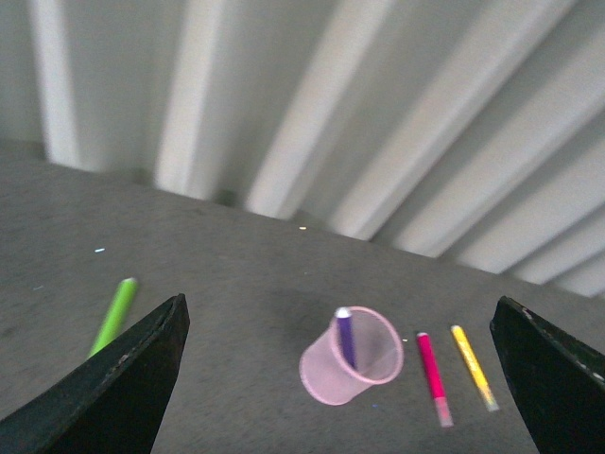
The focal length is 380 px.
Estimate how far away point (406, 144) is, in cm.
53.9
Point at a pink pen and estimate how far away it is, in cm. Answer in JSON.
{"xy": [438, 392], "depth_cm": 51.8}
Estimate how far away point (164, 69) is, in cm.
45.1
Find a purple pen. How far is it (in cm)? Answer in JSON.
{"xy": [343, 314], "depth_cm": 40.4}
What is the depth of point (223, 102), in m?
0.461
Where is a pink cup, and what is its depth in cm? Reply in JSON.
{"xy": [331, 380], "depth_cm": 41.4}
